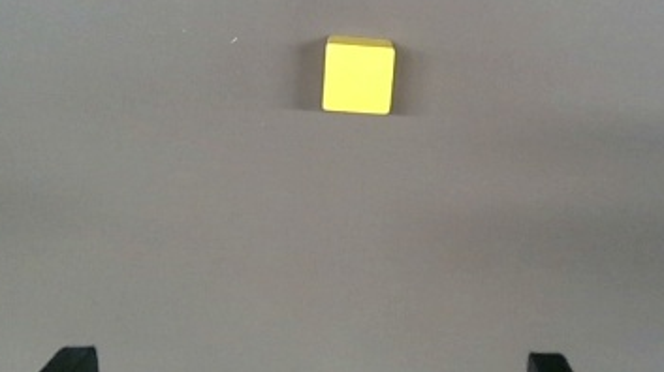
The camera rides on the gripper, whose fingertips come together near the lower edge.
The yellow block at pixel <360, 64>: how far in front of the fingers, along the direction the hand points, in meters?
About 0.379 m along the axis.

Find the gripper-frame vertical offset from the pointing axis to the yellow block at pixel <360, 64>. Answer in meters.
Move 0.047 m up.

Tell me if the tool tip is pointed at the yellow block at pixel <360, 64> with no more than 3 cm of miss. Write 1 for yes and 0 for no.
0

